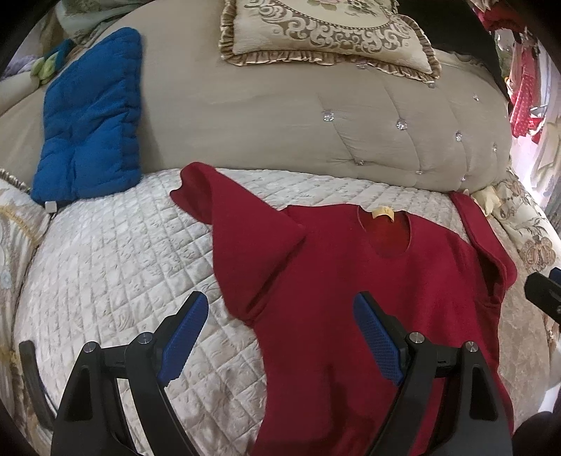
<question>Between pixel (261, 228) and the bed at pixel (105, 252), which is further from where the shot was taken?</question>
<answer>bed at pixel (105, 252)</answer>
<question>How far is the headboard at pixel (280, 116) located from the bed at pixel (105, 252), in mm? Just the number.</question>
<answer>414</answer>
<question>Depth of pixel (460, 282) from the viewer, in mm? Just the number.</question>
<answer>234</answer>
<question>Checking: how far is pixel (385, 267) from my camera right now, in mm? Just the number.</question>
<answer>256</answer>
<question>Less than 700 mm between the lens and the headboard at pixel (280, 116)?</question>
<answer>Yes</answer>
